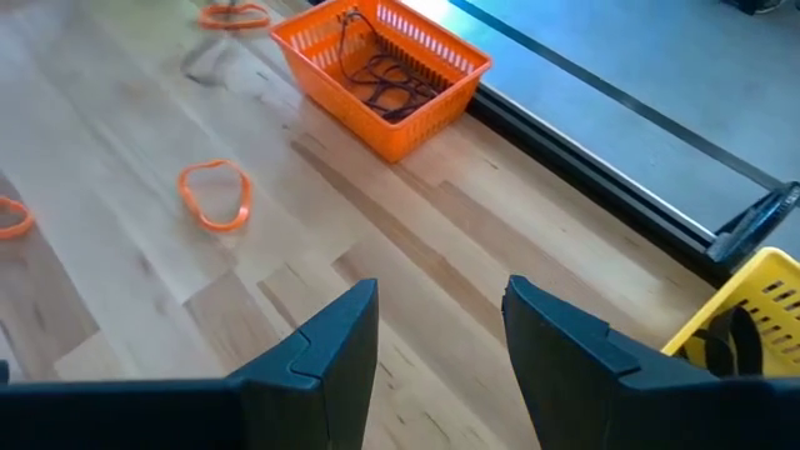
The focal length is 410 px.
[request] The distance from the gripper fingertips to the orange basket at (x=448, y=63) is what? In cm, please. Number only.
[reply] 28.7
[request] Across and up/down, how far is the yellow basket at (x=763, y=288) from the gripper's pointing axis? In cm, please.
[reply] right: 20.8, then down: 6.8
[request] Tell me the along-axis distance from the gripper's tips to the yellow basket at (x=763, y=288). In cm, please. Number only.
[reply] 12.3
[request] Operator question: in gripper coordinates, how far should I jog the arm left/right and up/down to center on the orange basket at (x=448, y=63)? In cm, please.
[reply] right: 2.3, then up: 6.3
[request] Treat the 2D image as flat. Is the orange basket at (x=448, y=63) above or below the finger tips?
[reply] above
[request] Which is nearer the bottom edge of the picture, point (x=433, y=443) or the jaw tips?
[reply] point (x=433, y=443)
